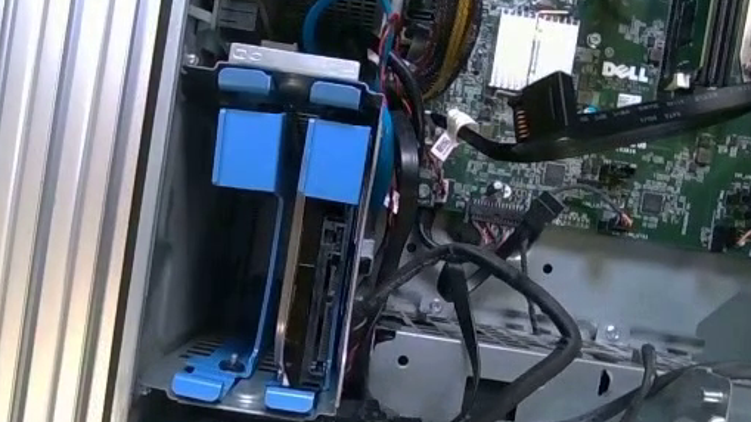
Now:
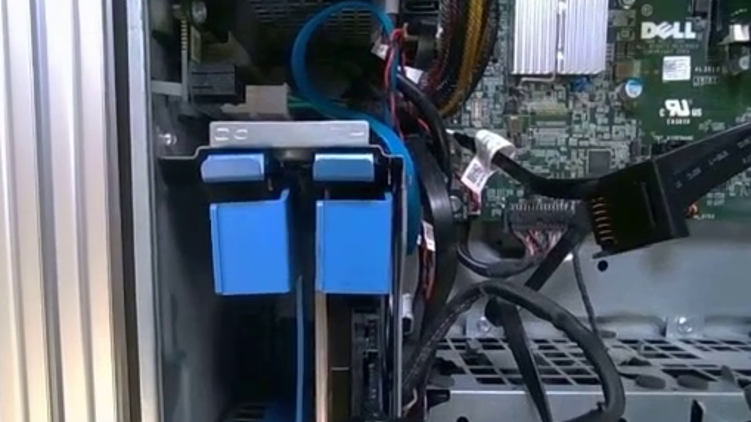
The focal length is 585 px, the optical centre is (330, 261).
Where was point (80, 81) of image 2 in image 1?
[108, 35]
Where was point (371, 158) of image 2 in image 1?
[358, 91]
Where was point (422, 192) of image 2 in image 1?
[396, 148]
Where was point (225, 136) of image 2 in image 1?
[242, 56]
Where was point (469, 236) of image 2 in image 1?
[433, 223]
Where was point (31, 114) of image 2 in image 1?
[59, 56]
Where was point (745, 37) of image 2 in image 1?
[686, 85]
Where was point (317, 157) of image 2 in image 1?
[315, 83]
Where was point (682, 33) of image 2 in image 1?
[636, 76]
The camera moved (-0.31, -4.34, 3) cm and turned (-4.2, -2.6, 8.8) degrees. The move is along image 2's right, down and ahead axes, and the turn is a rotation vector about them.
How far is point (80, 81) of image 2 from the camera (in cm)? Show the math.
In image 1: (108, 35)
Lens distortion: small
Without the rotation = (108, 35) rotated by (4.2, 2.6, -8.8) degrees = (96, 24)
Disparity in y = 24 - 81 = -57 px
Pixels from centre = 24 - 261 = -237 px
Depth = (focal length * move down - pixels from centre * move ahead) / disparity = (585 * (-4.34) - (-237) * 3) / (-57) = (-2538.9 - (-711)) / (-57) = -1827.9 / (-57) = 32.1 cm
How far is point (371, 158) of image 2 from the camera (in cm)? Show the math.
In image 1: (358, 91)
Lens distortion: small
Without the rotation = (358, 91) rotated by (4.2, 2.6, -8.8) degrees = (355, 39)
Disparity in y = 39 - 158 = -119 px
Pixels from centre = 39 - 261 = -222 px
Depth = (focal length * move down - pixels from centre * move ahead) / disparity = (585 * (-4.34) - (-222) * 3) / (-119) = (-2538.9 - (-666)) / (-119) = -1872.9 / (-119) = 15.7 cm
